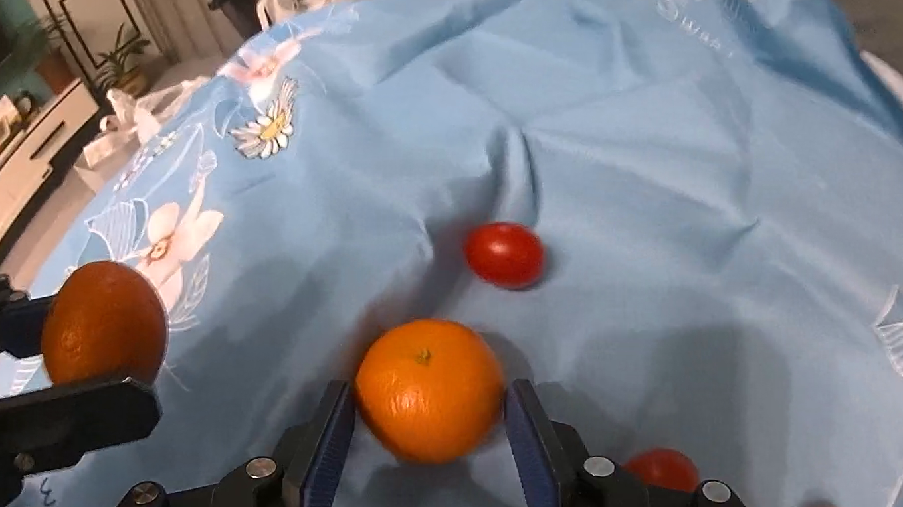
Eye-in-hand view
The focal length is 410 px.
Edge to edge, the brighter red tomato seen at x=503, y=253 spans 3.0 centimeters.
